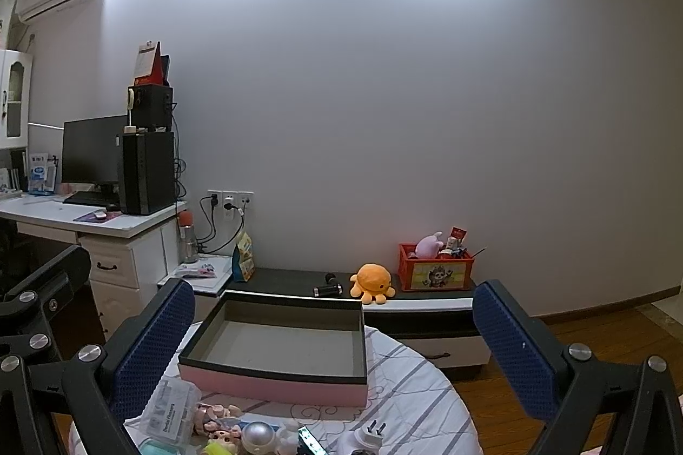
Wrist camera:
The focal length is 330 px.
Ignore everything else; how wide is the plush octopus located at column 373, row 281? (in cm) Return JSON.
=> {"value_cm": 16.9}
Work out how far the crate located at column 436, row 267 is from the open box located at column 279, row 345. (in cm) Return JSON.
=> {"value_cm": 102.3}
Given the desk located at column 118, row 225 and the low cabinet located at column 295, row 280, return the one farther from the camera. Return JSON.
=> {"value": "low cabinet"}
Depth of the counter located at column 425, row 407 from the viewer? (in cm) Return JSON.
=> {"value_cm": 38.9}
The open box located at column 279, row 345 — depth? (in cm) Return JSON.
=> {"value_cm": 55.0}
